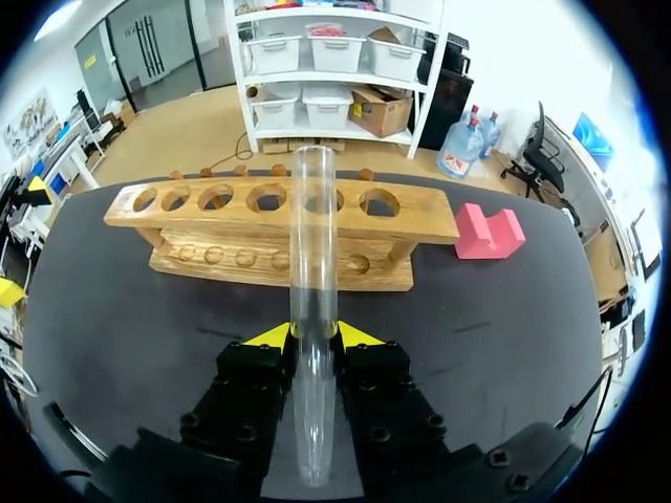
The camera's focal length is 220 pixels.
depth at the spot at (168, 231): 18cm
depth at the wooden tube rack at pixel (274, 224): 10cm
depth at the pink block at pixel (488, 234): 17cm
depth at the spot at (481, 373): 13cm
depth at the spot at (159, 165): 148cm
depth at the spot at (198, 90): 233cm
